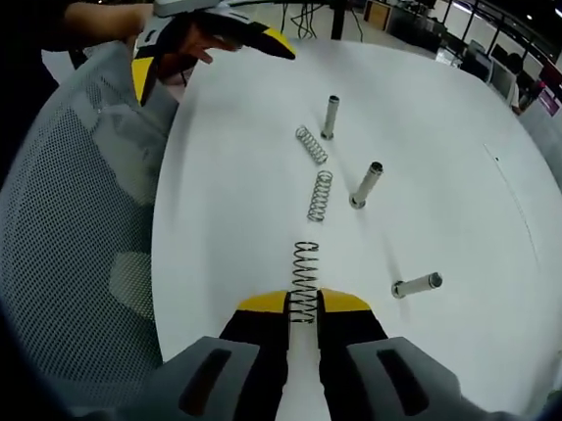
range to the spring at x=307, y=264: 17.5cm
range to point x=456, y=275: 15.8cm
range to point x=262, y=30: 16.2cm
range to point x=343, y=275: 16.9cm
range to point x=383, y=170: 22.1cm
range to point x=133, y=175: 21.4cm
